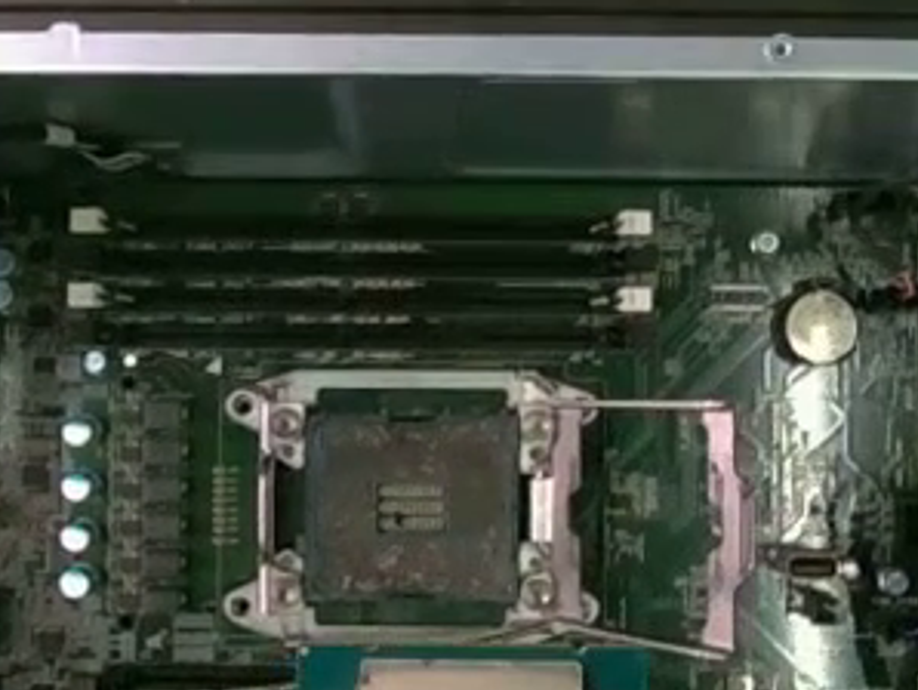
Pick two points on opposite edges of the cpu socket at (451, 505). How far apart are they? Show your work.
Real size ~ 8.5 cm
Edges: (257, 505), (568, 505)
Apparent size = 568 - 257 = 311 px
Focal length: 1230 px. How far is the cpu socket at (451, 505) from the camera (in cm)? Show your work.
Distance from the camera = focal length * real size / apparent size = 1230 * 8.5 / 311 = 33.6 cm
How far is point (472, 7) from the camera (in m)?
0.194
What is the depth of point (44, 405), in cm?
34.1
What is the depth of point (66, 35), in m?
0.195
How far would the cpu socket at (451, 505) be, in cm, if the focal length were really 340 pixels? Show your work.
Distance from the camera = focal length * real size / apparent size = 340 * 8.5 / 311 = 9.3 cm
